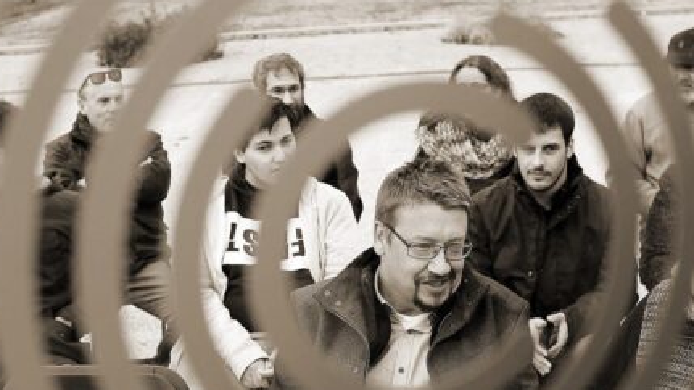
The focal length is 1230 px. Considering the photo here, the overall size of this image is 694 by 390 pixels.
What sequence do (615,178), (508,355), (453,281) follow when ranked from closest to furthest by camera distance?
(615,178) < (508,355) < (453,281)

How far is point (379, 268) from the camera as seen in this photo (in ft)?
7.62

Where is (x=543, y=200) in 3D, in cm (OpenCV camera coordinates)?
(51, 1, 318)

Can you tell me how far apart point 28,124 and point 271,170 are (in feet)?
7.60

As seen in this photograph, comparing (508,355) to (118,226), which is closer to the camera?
(118,226)

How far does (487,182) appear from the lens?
3.57 metres

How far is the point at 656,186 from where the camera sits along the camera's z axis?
3355 millimetres

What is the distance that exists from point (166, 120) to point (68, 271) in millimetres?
6009

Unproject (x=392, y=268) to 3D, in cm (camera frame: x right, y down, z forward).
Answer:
(8, 13, 210)

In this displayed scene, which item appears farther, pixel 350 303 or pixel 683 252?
pixel 350 303

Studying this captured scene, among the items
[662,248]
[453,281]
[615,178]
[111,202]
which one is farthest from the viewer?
[662,248]

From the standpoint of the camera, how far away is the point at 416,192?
1967mm

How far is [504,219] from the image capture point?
3.21 m

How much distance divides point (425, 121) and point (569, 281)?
2.00 ft

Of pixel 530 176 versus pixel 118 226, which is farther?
pixel 530 176

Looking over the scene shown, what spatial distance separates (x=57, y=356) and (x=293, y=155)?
2.38 metres

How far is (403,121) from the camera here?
8.97 meters

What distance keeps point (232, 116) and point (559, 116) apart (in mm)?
2386

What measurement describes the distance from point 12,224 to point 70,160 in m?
3.14

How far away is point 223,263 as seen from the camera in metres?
3.17

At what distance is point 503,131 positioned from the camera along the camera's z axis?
0.95 m

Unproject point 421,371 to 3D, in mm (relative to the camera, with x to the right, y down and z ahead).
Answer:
(137, 327, 2275)

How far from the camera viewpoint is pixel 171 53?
2.40 ft
